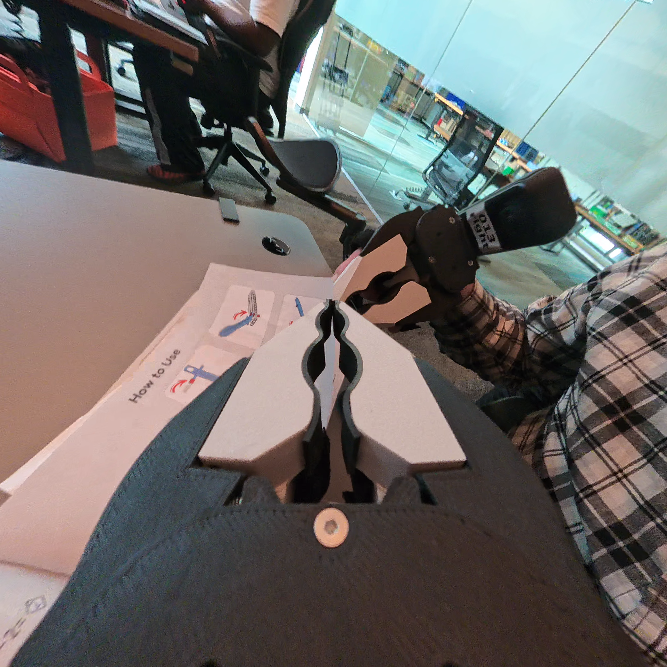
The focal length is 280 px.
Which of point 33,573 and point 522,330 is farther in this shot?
point 522,330

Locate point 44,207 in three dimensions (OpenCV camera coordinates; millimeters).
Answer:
(-244, -106, 236)

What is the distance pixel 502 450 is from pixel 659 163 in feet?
6.06

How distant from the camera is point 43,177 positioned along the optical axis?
10.09 inches

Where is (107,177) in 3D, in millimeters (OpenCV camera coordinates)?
(-1074, -742, 1330)

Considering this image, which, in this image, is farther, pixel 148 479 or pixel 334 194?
pixel 334 194

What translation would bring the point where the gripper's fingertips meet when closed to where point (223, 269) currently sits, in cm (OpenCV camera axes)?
(-10.9, -4.9, 12.7)

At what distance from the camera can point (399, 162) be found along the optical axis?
13.013ft

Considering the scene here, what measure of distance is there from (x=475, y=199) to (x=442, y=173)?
1.291 feet

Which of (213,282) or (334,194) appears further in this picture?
(334,194)

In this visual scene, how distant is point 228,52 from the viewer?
1.19 m

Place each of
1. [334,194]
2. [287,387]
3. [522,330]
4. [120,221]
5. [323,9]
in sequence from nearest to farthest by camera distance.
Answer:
[287,387]
[120,221]
[522,330]
[323,9]
[334,194]

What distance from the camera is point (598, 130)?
1.30 meters

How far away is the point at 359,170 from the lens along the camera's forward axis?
10.051ft

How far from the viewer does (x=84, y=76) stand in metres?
1.30

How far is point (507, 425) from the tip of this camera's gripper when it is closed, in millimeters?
453

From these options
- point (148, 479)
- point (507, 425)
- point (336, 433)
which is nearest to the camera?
point (148, 479)

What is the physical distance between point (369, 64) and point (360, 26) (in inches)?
31.18

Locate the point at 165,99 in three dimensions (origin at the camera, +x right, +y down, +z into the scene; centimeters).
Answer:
(-74.0, -102.7, 123.0)

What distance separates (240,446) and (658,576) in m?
0.33

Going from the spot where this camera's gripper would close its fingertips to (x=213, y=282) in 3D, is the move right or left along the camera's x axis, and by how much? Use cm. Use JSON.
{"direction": "left", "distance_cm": 11.2}

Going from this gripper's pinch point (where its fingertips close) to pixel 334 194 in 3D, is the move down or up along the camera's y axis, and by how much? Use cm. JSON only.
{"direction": "up", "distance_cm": 116.5}

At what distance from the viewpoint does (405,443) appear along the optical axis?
6.8 centimetres

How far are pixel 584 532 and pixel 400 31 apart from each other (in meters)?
3.20

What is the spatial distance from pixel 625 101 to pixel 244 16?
1.65 m

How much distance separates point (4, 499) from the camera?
12.8 cm

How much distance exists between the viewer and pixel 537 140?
4.942ft
